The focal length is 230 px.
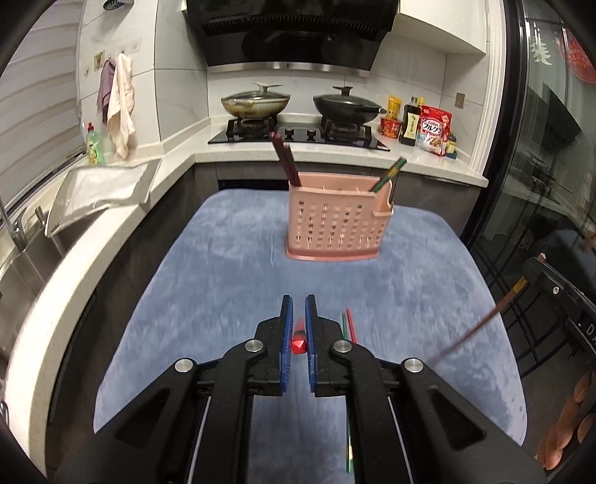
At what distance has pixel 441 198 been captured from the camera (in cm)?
89.9

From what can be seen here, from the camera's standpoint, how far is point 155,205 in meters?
0.550

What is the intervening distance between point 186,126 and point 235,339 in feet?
3.384

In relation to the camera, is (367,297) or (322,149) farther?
(322,149)

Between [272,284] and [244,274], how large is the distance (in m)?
0.053

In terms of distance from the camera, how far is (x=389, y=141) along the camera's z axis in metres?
1.025

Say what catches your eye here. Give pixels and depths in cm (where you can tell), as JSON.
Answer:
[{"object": "red chopstick", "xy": [298, 341]}, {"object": "pink holder", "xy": [337, 220], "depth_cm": 37.4}, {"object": "blue-covered worktop", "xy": [209, 268], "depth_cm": 39.1}]

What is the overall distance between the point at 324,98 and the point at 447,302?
91.6 centimetres

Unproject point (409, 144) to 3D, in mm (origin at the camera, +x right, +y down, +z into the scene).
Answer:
(578, -509, 1025)

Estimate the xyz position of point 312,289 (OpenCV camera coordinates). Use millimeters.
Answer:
(22, 80, 373)

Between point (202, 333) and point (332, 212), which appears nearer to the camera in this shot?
point (202, 333)

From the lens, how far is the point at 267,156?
0.775 metres

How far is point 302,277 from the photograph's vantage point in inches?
15.53

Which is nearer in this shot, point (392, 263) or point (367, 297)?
point (367, 297)

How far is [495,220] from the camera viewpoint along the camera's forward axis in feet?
2.761

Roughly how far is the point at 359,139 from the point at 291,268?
0.790 m

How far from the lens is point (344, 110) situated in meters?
0.839

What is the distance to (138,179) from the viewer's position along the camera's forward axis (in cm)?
53.4
